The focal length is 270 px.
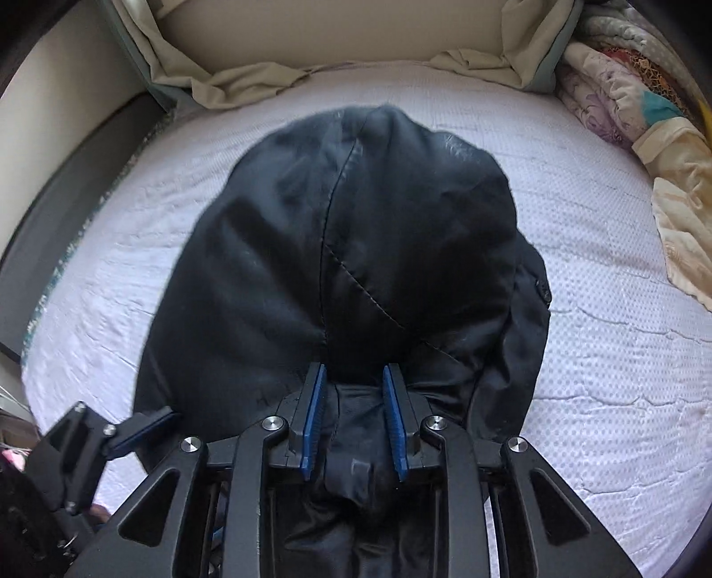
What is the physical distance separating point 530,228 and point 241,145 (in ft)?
1.622

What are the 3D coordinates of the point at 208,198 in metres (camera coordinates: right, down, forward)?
(-0.229, -0.170, 0.372)

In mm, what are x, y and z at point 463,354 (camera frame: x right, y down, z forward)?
(48, 22, 111)

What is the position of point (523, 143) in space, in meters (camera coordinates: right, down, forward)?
(0.255, -0.240, 0.296)

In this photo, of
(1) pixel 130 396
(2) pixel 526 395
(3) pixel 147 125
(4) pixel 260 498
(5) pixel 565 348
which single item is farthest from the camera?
(3) pixel 147 125

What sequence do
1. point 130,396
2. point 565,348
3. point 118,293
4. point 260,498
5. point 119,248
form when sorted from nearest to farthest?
1. point 260,498
2. point 565,348
3. point 130,396
4. point 118,293
5. point 119,248

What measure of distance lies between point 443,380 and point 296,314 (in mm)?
70

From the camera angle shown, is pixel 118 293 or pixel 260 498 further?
pixel 118 293

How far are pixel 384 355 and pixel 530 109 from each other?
1.845 ft

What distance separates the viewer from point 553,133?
0.299 meters

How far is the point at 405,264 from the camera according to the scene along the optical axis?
0.107 metres

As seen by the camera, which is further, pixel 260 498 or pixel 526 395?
pixel 526 395

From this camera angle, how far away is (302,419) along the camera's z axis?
80 millimetres

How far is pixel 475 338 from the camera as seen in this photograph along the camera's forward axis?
11.1 centimetres

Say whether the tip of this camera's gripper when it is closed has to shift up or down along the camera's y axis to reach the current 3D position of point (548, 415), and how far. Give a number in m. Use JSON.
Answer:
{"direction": "down", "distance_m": 0.047}

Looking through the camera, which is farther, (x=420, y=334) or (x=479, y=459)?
(x=420, y=334)

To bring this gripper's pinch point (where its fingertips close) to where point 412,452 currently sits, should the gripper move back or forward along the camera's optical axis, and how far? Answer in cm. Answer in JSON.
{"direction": "back", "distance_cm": 5.9}

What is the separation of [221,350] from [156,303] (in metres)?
0.250

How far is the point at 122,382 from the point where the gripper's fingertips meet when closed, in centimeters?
31.6

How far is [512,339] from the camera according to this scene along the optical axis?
4.48 inches

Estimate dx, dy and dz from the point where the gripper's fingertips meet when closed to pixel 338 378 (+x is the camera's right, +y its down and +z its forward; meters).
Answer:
(-0.007, -0.002, -0.005)

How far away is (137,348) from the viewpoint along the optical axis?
26.2cm

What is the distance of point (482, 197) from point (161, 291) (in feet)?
1.198

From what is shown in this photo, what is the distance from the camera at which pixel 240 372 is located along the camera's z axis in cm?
12.4

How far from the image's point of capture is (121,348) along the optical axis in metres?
0.268

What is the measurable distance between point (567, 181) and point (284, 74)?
26.60 inches

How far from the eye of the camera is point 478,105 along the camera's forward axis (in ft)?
1.193
